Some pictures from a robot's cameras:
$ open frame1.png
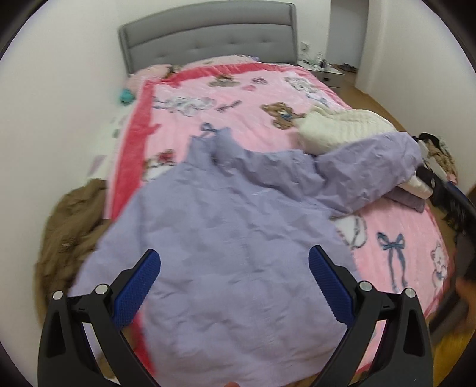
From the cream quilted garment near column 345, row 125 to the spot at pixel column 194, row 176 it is 49.8 cm.
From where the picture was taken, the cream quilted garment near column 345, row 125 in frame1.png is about 47.8 cm away.
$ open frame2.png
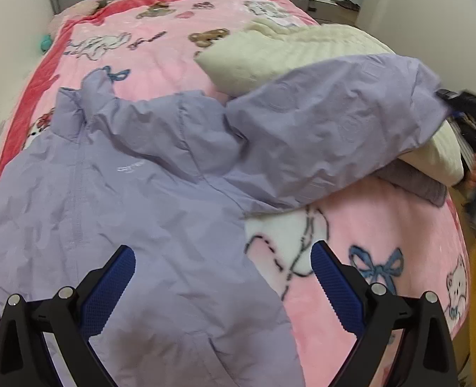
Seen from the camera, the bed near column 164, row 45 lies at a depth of 51.4 cm.
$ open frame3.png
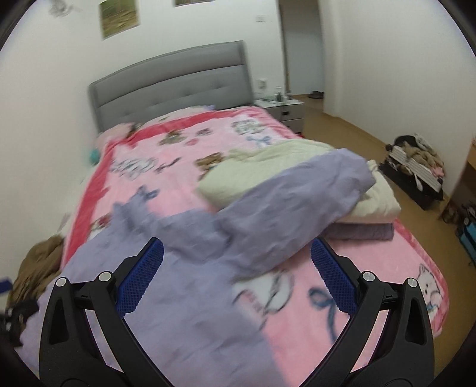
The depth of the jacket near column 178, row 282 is 37.3 cm.
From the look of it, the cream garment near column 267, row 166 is 49.3 cm from the camera.
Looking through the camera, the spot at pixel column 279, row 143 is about 53.3 cm away.
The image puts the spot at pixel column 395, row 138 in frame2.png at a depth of 23.5 cm.
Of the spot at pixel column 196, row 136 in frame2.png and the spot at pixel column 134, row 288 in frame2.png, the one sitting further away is the spot at pixel column 196, row 136 in frame2.png.
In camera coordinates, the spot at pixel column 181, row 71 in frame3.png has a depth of 137.1 cm.
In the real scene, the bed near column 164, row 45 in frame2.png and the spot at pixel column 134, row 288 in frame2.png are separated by 64.2 cm, point to point.
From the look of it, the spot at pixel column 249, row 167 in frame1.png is 47.6 cm from the camera.
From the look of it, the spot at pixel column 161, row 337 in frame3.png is 25.2 cm from the camera.
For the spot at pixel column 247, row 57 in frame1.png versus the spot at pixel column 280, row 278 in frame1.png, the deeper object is the spot at pixel column 247, row 57 in frame1.png.
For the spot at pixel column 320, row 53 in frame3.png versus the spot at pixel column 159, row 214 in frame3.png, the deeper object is the spot at pixel column 320, row 53 in frame3.png.
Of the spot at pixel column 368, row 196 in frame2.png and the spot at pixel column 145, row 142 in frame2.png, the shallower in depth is the spot at pixel column 145, row 142 in frame2.png.
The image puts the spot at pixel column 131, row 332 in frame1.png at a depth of 29.0 cm.
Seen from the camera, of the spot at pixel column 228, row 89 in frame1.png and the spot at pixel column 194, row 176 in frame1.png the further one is the spot at pixel column 228, row 89 in frame1.png.
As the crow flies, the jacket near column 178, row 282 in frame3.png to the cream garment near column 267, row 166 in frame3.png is 37.8 cm.
